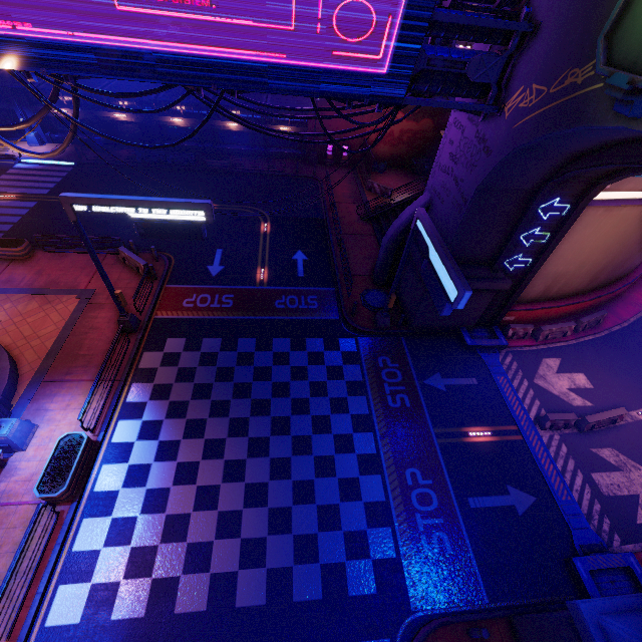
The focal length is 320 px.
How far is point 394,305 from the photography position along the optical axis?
19984mm

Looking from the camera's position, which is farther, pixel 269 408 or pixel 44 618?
pixel 269 408

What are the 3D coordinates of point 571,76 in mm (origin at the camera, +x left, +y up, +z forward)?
(-6828, 6664, 8758)

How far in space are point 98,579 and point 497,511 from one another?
1432 centimetres

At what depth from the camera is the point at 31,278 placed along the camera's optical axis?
1862 centimetres

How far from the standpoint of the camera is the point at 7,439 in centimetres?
1189

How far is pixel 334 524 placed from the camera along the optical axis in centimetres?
1191

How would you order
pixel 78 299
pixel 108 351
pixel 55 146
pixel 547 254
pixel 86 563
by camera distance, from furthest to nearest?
pixel 55 146 > pixel 78 299 > pixel 547 254 > pixel 108 351 > pixel 86 563

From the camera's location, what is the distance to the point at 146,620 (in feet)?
32.0

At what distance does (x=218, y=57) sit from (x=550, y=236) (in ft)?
50.2

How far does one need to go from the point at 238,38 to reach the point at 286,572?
16695mm

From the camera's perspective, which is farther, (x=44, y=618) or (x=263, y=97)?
(x=263, y=97)

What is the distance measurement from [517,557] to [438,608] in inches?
141

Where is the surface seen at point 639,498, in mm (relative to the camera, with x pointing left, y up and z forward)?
(-13503, -7506, 13609)

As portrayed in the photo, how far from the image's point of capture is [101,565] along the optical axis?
10.5 m

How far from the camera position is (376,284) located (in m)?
21.1

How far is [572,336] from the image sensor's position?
1970 centimetres

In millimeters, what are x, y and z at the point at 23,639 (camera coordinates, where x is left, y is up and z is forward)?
(8440, -9038, 9109)

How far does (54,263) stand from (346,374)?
19.0 m

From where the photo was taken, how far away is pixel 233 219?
82.8ft

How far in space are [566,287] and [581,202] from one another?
292 inches

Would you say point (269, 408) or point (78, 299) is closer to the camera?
point (269, 408)

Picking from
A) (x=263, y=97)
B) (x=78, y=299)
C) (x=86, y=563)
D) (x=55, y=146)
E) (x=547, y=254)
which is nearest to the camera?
(x=86, y=563)
